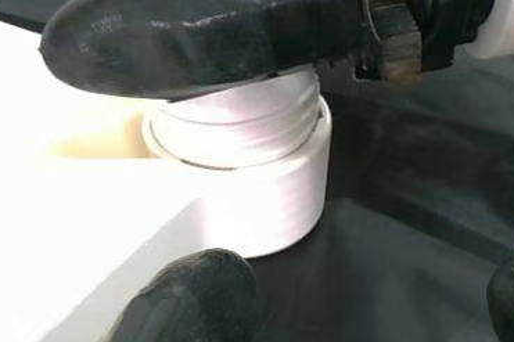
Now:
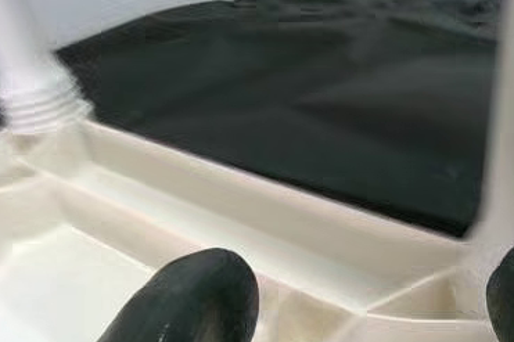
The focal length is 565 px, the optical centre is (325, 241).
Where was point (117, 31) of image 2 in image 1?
out of view
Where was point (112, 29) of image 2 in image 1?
out of view
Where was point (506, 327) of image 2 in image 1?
on the gripper
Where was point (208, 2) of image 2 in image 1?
out of view
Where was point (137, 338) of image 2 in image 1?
on the gripper
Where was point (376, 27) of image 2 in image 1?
out of view
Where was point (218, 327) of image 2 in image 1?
on the gripper
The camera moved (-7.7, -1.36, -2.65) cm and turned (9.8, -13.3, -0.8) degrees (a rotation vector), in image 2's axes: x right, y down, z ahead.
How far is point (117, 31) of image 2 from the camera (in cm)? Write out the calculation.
Same point in image 1: out of view, so can't triangulate
Depth by eye ≈ 50.1 cm
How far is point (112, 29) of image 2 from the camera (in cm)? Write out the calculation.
Same point in image 1: out of view, so can't triangulate
Depth by eye ≈ 49.8 cm
